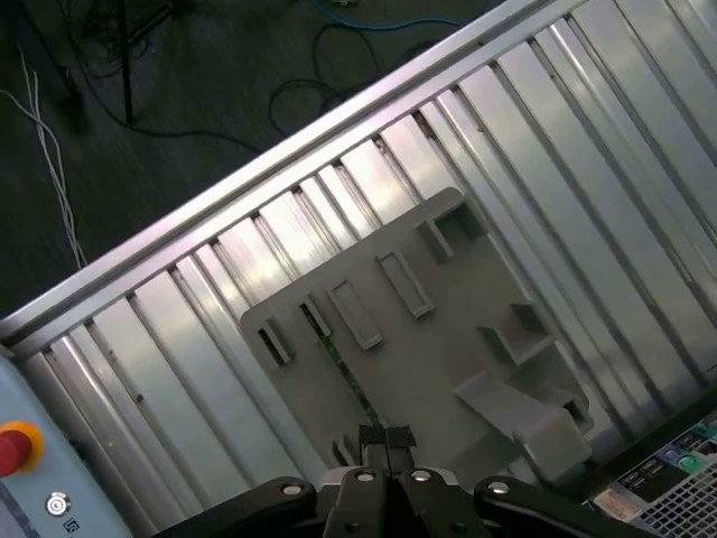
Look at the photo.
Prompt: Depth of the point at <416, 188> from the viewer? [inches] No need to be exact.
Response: ~15 in

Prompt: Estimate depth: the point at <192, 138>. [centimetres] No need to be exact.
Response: ~120 cm

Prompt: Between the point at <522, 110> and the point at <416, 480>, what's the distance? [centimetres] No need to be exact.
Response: ~35 cm

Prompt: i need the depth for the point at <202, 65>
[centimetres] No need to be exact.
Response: ~121 cm

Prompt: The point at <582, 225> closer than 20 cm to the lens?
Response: nope

